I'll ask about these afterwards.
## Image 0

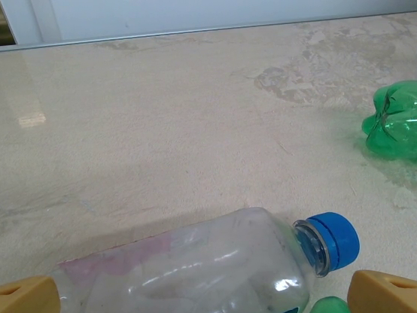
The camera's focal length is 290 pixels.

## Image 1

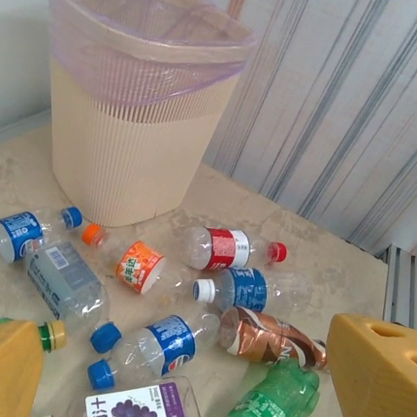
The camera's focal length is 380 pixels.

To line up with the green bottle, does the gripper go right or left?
Right.
